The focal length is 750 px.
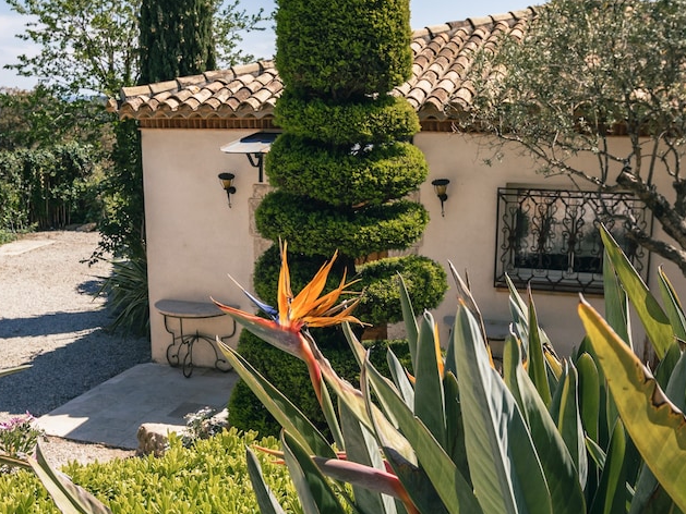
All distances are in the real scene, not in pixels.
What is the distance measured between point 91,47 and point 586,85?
10.1 meters

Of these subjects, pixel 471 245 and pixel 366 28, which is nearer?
pixel 366 28

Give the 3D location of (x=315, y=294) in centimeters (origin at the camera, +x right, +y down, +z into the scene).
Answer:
(-5, 7, 132)

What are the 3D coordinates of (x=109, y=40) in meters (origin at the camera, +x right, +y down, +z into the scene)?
(-4.36, -4.04, 13.70)

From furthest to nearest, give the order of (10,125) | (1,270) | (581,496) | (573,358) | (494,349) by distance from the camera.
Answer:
(10,125), (1,270), (494,349), (573,358), (581,496)

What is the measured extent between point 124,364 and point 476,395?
9260mm

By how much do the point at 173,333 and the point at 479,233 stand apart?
3.91 m

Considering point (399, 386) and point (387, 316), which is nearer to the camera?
point (399, 386)

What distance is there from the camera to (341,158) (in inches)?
260

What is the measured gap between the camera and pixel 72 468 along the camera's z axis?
311cm

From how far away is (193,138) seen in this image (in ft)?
29.1

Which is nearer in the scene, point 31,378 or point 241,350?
point 241,350

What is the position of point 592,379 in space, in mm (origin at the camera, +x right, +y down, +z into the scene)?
(447, 220, 1385)

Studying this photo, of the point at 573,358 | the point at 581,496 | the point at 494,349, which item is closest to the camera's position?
the point at 581,496

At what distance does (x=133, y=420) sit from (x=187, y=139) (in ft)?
11.1

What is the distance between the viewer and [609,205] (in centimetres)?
789

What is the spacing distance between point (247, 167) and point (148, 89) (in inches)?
64.2

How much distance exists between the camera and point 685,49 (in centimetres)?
625

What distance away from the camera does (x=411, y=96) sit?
7854 mm

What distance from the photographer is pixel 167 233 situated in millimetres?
9173

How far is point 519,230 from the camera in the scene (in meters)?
8.12

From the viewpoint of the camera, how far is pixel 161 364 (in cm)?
935

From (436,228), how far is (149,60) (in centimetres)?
506
